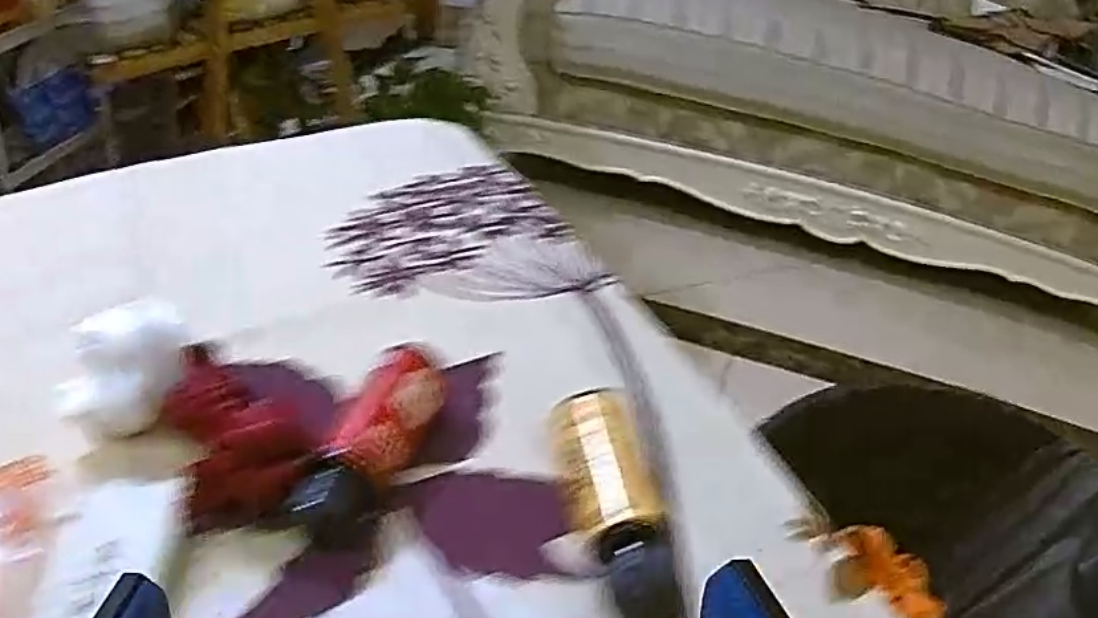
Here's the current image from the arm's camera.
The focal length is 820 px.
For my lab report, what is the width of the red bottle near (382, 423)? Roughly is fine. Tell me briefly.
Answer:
Approximately 0.02 metres.
